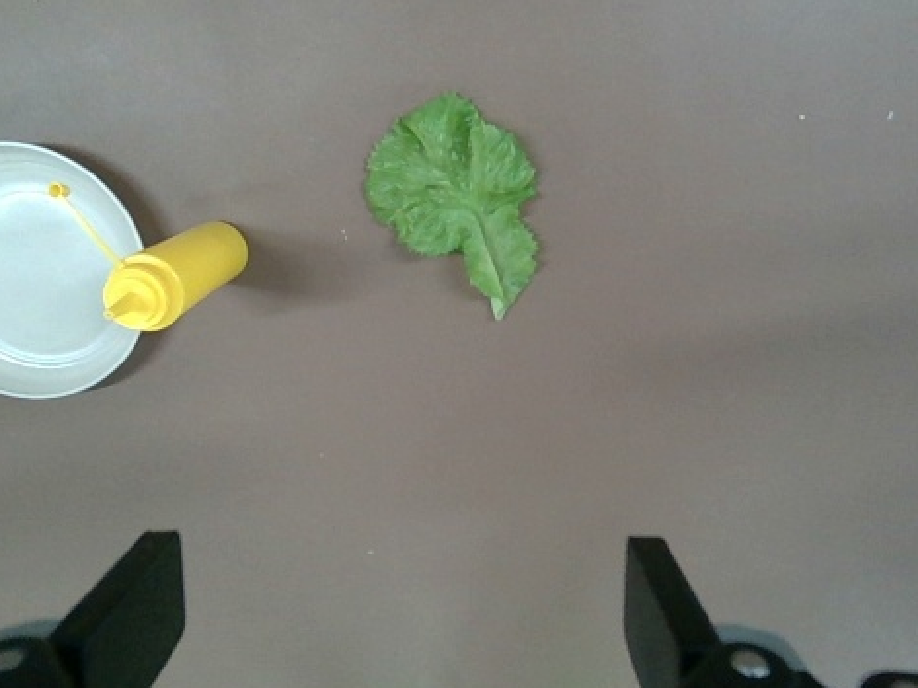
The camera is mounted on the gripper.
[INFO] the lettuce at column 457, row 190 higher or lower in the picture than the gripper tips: higher
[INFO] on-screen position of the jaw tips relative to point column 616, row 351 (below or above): below
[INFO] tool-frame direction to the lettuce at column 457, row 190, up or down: up
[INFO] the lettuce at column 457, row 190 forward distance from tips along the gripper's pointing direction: 41 cm
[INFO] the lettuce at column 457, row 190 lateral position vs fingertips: 1 cm to the right
